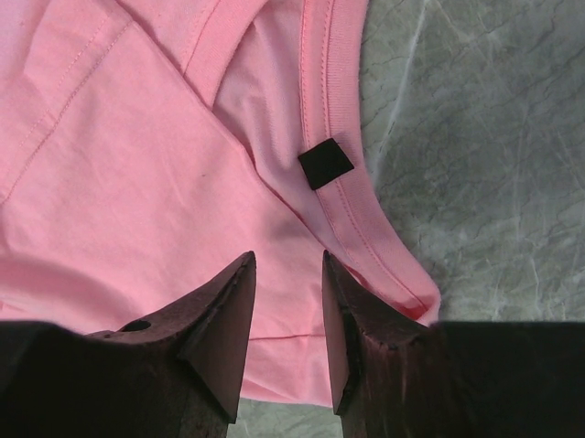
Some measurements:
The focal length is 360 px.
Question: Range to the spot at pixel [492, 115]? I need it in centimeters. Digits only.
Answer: 13.2

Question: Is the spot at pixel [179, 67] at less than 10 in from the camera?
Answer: Yes

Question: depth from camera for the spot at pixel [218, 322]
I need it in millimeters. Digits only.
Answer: 89

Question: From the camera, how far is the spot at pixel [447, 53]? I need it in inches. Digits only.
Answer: 5.0

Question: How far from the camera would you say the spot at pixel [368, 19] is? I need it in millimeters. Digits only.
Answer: 127

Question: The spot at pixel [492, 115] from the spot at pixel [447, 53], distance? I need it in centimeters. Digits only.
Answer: 2.9

